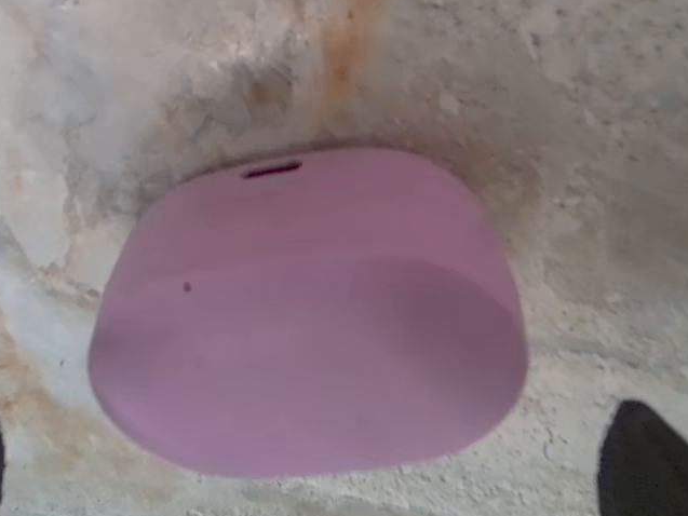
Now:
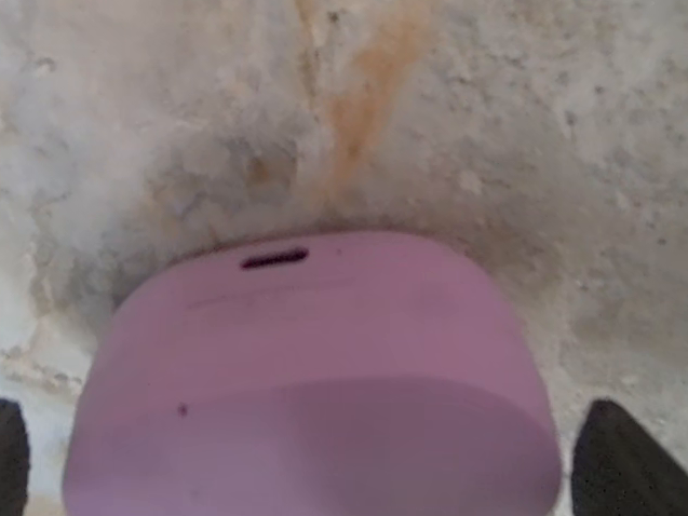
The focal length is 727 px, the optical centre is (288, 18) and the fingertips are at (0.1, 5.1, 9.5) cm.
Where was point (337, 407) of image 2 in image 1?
[320, 283]
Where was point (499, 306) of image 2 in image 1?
[478, 214]
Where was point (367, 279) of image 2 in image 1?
[355, 182]
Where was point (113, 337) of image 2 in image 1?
[132, 242]
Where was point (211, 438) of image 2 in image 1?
[212, 312]
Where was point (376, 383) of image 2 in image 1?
[354, 262]
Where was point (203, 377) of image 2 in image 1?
[208, 258]
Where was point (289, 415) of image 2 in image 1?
[280, 291]
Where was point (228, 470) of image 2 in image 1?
[228, 342]
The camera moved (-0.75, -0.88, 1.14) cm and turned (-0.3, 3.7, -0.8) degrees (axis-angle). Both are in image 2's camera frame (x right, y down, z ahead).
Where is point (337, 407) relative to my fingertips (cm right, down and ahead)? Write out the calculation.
Same point in image 1: (320, 283)
Lens distortion: small
Corrected for the turn = (320, 283) rotated by (0.3, -3.7, 0.8) degrees = (269, 279)
Parallax in y = 279 - 407 = -128 px
Pixels from centre = 279 - 18 = 261 px
Depth = (focal length × move down - pixels from centre × move ahead) / parallax = (727 × (-0.88) - 261 × 1.14) / (-128) = (-639.76 - 297.54) / (-128) = -937.3 / (-128) = 7.3 cm
Right of the camera ≈ 0.5 cm
Down from the camera ≈ 3.6 cm
Offset = (right, down, depth) - fingertips = (0.5, 3.6, 7.3) - (0.1, 5.1, 9.5) = (0.4, -1.5, -2.2) cm
Between the fingers? no
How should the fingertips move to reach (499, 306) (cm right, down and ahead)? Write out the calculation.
Same point in image 1: (478, 214)
Lens distortion: small
Corrected for the turn = (478, 214) rotated by (0.3, -3.7, 0.8) degrees = (426, 209)
Parallax in y = 209 - 306 = -97 px
Pixels from centre = 209 - 18 = 191 px
Depth = (focal length × move down - pixels from centre × move ahead) / parallax = (727 × (-0.88) - 191 × 1.14) / (-97) = (-639.76 - 217.74) / (-97) = -857.5 / (-97) = 8.8 cm
Right of the camera ≈ 2.6 cm
Down from the camera ≈ 3.3 cm
Offset = (right, down, depth) - fingertips = (2.6, 3.3, 8.8) - (0.1, 5.1, 9.5) = (2.5, -1.8, -0.7) cm
Between the fingers? no
